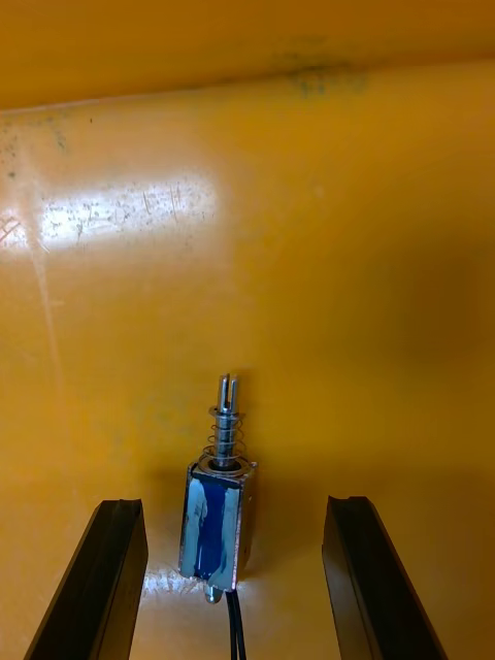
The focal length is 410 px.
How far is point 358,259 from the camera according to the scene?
0.339 feet

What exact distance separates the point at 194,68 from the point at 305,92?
0.027 meters

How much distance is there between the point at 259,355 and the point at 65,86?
0.080 meters

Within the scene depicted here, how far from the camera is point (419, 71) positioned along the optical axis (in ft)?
0.313

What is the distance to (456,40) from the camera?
0.088 metres

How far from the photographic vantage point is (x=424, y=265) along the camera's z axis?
10.3 cm

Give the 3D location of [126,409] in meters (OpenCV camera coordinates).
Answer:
(-0.031, 0.025, 0.113)

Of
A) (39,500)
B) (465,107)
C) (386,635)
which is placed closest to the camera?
(386,635)

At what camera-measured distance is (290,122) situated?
9.9 cm

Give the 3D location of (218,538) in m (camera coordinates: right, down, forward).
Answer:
(-0.005, 0.055, 0.100)

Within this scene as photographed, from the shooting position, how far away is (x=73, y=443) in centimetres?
11.6

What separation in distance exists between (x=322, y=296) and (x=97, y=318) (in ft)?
0.198

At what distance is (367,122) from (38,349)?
0.105m

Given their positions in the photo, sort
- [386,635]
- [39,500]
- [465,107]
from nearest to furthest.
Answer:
[386,635] → [465,107] → [39,500]

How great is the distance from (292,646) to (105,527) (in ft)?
0.255

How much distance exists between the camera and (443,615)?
11.7 centimetres

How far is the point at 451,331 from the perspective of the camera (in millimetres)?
105

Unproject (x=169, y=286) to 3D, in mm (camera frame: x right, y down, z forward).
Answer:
(-18, -9, 107)

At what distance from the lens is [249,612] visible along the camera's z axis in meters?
0.121

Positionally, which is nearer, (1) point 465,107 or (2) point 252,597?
(1) point 465,107

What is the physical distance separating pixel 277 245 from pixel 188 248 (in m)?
0.023

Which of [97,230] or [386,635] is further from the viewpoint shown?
[97,230]
